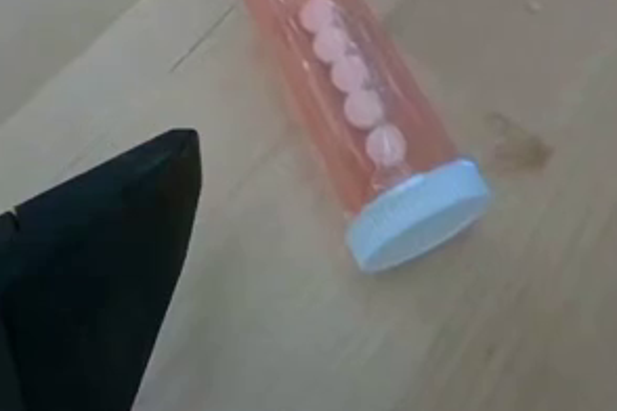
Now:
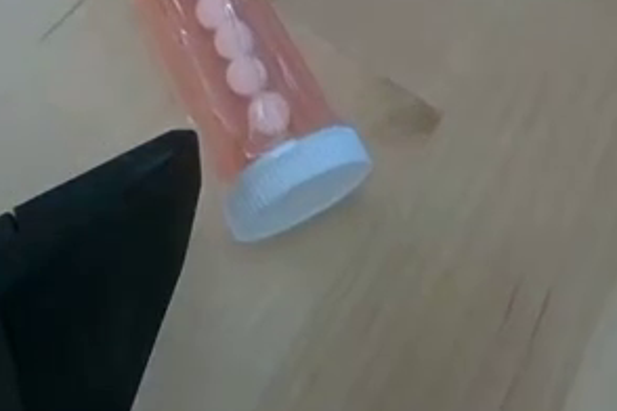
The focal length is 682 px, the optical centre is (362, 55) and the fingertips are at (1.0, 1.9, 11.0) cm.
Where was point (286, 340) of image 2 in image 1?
[406, 373]
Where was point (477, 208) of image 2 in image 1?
[593, 245]
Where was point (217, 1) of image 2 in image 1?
[333, 35]
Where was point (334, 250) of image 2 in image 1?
[452, 283]
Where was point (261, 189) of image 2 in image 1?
[387, 220]
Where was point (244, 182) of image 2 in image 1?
[371, 212]
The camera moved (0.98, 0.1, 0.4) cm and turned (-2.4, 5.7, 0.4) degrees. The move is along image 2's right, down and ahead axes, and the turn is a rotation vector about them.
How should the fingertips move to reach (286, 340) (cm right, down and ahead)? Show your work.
Match in image 1: (406, 373)
Lens distortion: small
Corrected for the turn = (406, 373) rotated by (2.4, -5.7, -0.4) degrees = (340, 338)
Shift in x = 340 - 286 = 54 px
Pixels from centre = 340 - 362 = -22 px
Depth = (focal length * move right - pixels from centre * move ahead) / shift = (682 * 0.98 - (-22) * 0.4) / 54 = (668.36 - (-8.8)) / 54 = 677.16 / 54 = 12.5 cm
Right of the camera = (x - centre x) * depth / focal length = (286 - 362) * 12.5 / 682 = -1.4 cm
Down from the camera = (y - centre y) * depth / focal length = (340 - 55) * 12.5 / 682 = 5.2 cm
From the fingertips = (right, down, depth) - fingertips = (-1.4, 5.2, 12.5) - (1.0, 1.9, 11.0) = (-2.4, 3.3, 1.5) cm
Between the fingers? no
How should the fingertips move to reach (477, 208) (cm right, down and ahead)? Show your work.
Match in image 1: (593, 245)
Lens distortion: small
Corrected for the turn = (593, 245) rotated by (2.4, -5.7, -0.4) degrees = (519, 208)
Shift in x = 519 - 477 = 42 px
Pixels from centre = 519 - 362 = 157 px
Depth = (focal length * move right - pixels from centre * move ahead) / shift = (682 * 0.98 - 157 * 0.4) / 42 = (668.36 - 62.8) / 42 = 605.56 / 42 = 14.4 cm
Right of the camera = (x - centre x) * depth / focal length = (477 - 362) * 14.4 / 682 = 2.4 cm
Down from the camera = (y - centre y) * depth / focal length = (208 - 55) * 14.4 / 682 = 3.2 cm
From the fingertips = (right, down, depth) - fingertips = (2.4, 3.2, 14.4) - (1.0, 1.9, 11.0) = (1.4, 1.3, 3.4) cm
Between the fingers? no
